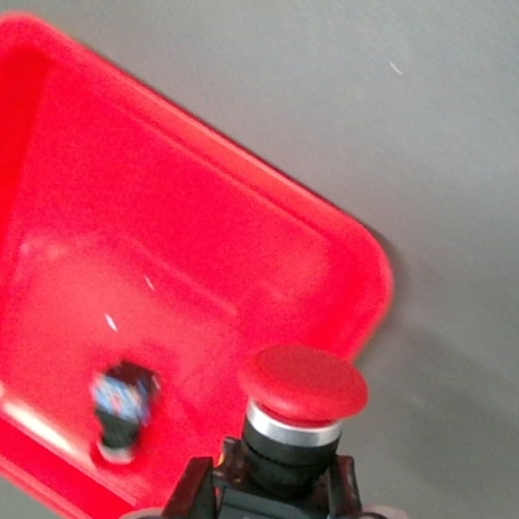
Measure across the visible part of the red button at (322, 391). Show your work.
Physical size ~ 3.7 cm
Edges: (242, 371), (366, 402)
Size in the image = sqrt((366 - 242)**2 + (402 - 371)**2) = 128 px
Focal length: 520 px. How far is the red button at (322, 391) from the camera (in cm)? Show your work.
Distance = focal length * physical size / size in the image = 520 * 3.7 / 128 = 15.0 cm
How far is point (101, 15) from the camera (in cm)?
28.5
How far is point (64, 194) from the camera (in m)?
0.33
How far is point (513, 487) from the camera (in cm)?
32.1
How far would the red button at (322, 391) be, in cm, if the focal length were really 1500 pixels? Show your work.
Distance = focal length * physical size / size in the image = 1500 * 3.7 / 128 = 43.4 cm
